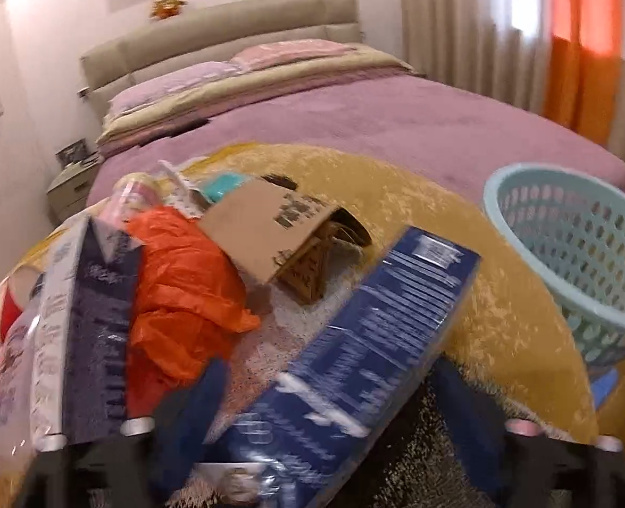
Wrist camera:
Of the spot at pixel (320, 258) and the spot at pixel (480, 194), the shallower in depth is the spot at pixel (320, 258).
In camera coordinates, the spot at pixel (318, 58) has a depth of 157.2 cm.
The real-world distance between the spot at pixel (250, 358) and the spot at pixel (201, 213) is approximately 10.9 cm.
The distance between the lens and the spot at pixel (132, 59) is 153.9 cm.
